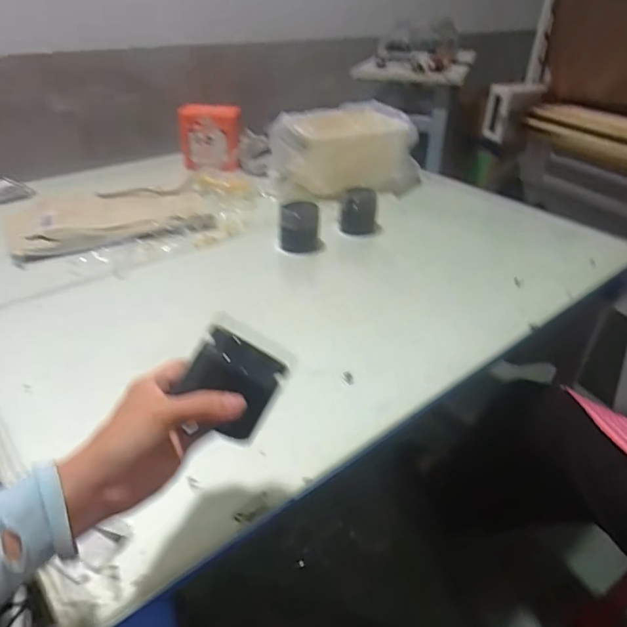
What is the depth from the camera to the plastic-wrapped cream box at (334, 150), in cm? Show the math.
Edge pixels: (269, 146), (418, 138)
Real span across the view: about 30.5 cm
Apparent span = sqrt((418 - 269)^2 + (146 - 138)^2) = 149 px
Focal length: about 510 px
Distance from the camera = focal length * real span / apparent span = 510 * 30.5 / 149 = 104.4 cm
